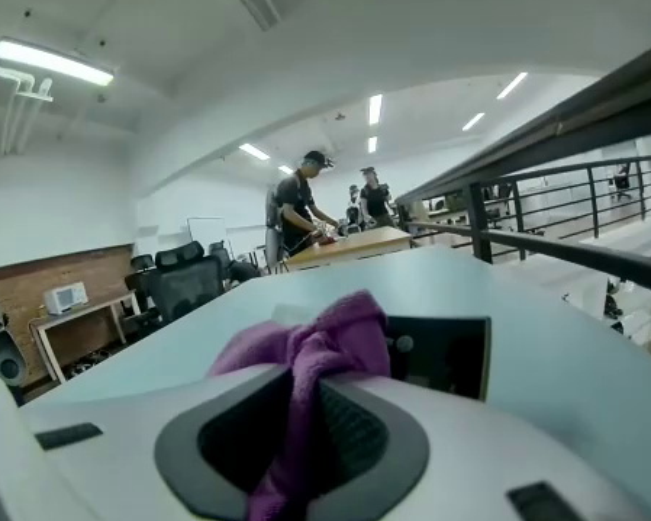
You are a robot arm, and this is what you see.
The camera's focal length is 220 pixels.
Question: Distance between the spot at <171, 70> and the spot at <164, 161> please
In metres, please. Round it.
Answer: 1.2 m.

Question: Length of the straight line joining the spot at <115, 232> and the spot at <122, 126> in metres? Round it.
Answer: 1.6 m.

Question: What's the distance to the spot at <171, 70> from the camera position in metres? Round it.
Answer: 1.7 m.

